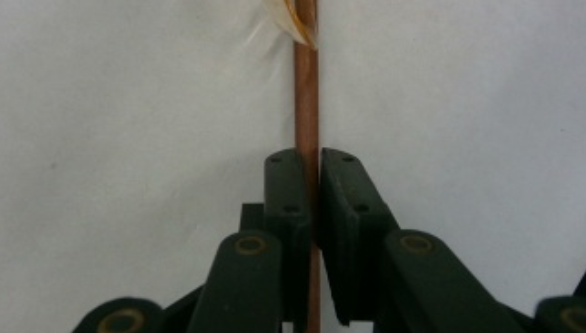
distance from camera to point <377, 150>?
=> approx. 11.6 centimetres
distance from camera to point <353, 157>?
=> approx. 10.8 centimetres
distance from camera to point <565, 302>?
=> approx. 6.0 centimetres
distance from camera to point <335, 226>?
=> approx. 8.2 centimetres
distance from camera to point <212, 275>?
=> approx. 6.1 centimetres
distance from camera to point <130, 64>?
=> approx. 10.6 centimetres
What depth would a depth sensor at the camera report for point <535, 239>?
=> approx. 12.2 centimetres
